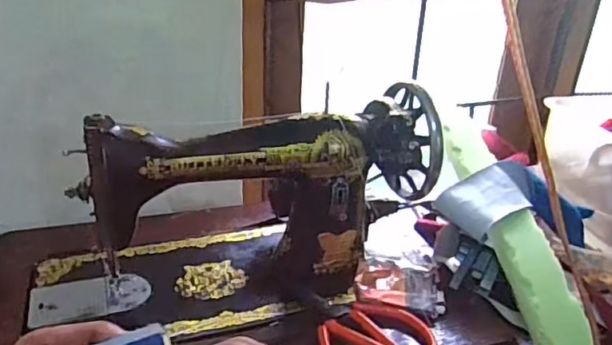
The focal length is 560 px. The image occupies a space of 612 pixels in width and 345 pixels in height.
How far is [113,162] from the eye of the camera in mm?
514

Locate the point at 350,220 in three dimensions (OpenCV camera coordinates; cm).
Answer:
(4.9, 5.3, 62.5)

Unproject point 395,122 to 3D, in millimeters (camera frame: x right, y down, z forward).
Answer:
(92, -51, 573)

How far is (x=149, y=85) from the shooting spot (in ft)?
2.392

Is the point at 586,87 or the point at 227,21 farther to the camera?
the point at 586,87

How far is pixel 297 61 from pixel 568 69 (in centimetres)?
49.0

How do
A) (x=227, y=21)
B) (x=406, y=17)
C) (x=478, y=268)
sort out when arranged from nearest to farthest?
1. (x=478, y=268)
2. (x=227, y=21)
3. (x=406, y=17)

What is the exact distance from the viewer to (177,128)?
750 mm

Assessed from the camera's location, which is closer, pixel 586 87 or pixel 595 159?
pixel 595 159

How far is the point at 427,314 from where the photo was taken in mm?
585

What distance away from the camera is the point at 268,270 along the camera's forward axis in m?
0.640

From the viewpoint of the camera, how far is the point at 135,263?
25.71 inches

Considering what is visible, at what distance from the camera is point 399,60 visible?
925 millimetres

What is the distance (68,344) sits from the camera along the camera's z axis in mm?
256

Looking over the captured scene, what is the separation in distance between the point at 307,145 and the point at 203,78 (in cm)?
24.2

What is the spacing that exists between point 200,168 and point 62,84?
0.266 metres

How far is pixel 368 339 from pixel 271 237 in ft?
0.699

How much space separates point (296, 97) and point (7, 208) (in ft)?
1.410

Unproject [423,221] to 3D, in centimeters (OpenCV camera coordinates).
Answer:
(15.7, 6.6, 74.9)

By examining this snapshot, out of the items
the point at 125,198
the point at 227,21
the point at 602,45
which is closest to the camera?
the point at 125,198

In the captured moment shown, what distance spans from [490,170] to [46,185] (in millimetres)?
556

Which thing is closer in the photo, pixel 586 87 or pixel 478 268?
pixel 478 268

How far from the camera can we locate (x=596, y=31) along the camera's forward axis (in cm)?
115.8
